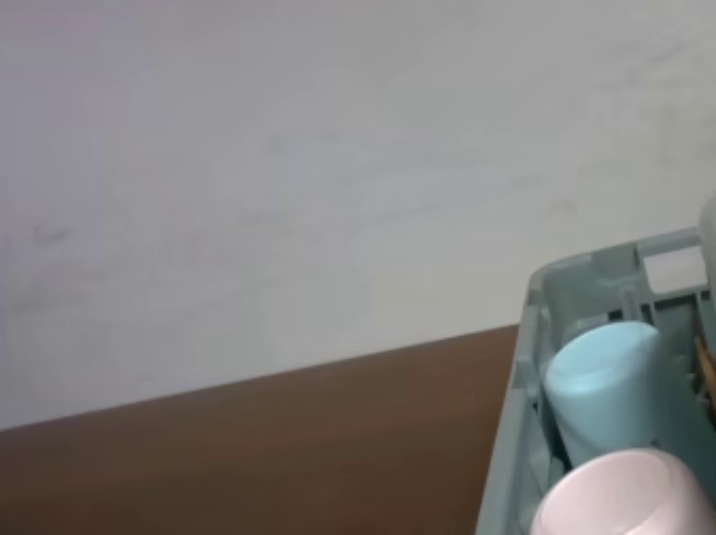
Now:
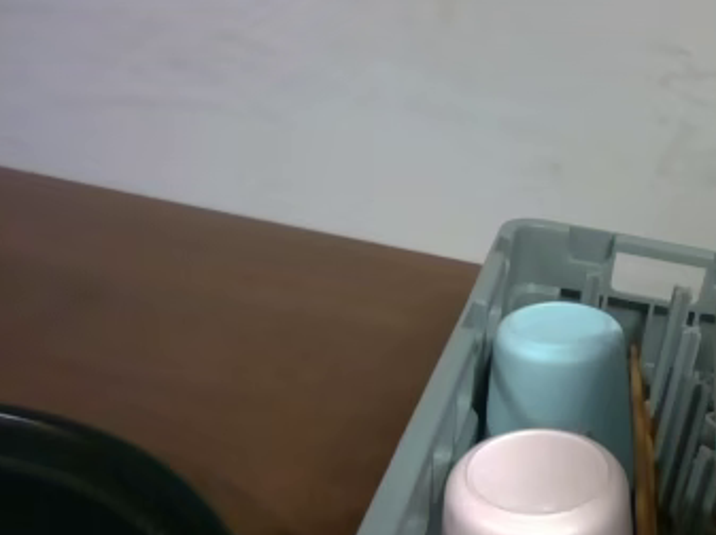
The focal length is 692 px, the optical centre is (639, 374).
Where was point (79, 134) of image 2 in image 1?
[181, 348]
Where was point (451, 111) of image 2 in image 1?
[457, 194]
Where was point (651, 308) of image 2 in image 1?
[698, 296]
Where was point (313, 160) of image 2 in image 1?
[363, 288]
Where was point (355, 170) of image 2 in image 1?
[400, 282]
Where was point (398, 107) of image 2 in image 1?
[411, 211]
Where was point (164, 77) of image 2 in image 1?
[222, 272]
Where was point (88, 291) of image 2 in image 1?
[227, 476]
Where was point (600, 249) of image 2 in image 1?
[627, 262]
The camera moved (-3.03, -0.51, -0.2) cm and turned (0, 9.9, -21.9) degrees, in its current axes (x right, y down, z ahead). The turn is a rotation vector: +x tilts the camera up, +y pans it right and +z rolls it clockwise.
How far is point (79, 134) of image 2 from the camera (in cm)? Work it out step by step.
Same point in image 1: (181, 348)
Lens distortion: too large to triangulate
Depth ≈ 57.4 cm
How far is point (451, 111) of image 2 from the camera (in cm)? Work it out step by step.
Same point in image 1: (457, 194)
Lens distortion: small
With the camera's turn undone = (457, 194) rotated by (0, -9.9, 21.9) degrees = (412, 103)
Disparity in x = 412 - 451 = -39 px
Pixels from centre = 412 - 639 = -227 px
Depth = (focal length · move right - pixels from centre · move ahead) / disparity = (692 · (-3.03) - (-227) · (-0.2)) / (-39) = (-2096.76 - 45.4) / (-39) = -2142.16 / (-39) = 54.9 cm
